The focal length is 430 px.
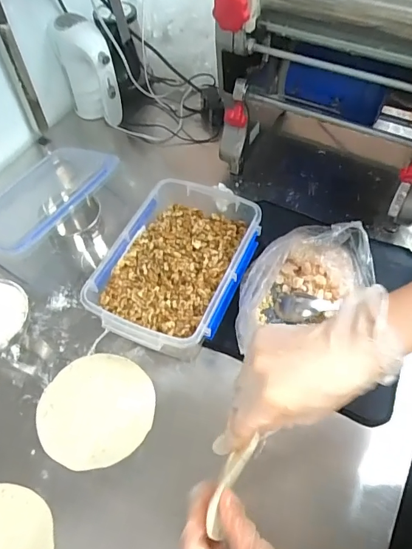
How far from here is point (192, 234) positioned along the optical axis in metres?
0.651

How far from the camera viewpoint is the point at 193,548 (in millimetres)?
330

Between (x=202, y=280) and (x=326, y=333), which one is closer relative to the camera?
(x=326, y=333)

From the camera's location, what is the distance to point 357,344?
31.2 cm

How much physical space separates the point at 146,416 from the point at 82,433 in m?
0.081

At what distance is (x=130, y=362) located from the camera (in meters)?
0.583

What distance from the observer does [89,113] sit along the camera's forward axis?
0.869 meters

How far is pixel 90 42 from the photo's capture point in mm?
737

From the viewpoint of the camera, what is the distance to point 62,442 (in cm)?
52.3

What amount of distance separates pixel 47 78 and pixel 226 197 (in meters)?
0.581

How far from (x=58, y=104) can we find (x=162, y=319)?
710 mm

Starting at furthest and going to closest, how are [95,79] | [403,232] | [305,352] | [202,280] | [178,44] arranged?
[178,44], [95,79], [403,232], [202,280], [305,352]

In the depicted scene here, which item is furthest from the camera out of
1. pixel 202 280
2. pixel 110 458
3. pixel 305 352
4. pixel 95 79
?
pixel 95 79

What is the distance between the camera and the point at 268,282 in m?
0.607

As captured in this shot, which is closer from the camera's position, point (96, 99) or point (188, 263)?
point (188, 263)

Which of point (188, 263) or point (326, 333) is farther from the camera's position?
point (188, 263)

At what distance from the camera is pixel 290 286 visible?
627 millimetres

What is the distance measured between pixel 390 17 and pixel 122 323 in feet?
1.570

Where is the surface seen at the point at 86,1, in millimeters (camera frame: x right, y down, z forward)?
(-209, -478, 744)

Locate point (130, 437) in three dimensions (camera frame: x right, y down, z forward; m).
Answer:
(-0.094, 0.204, 0.532)

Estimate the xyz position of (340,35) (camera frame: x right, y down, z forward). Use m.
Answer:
(0.169, -0.299, 0.532)

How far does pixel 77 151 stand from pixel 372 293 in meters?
0.626

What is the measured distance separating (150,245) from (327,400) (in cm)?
38.6
